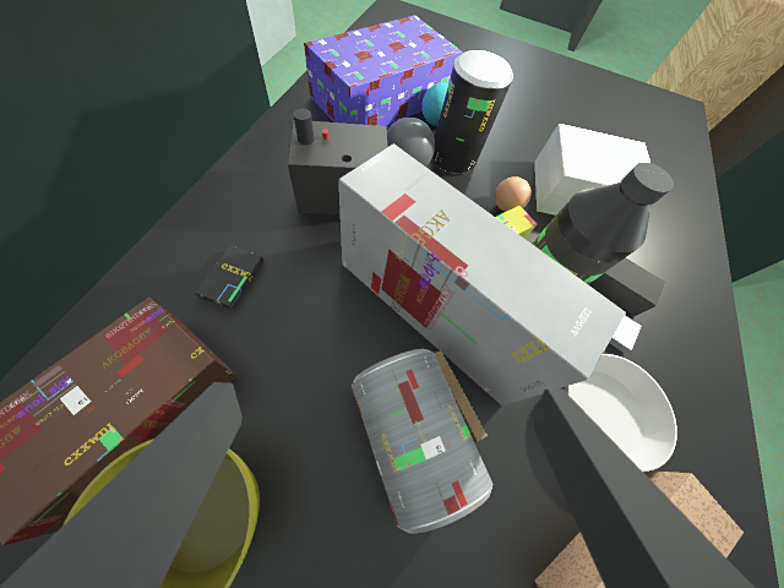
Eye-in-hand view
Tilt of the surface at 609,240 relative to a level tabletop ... 55°
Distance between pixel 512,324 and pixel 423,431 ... 9.4 cm
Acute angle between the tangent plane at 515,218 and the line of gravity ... 90°
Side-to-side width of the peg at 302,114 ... 1.7 cm
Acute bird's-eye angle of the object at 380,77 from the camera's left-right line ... 37°
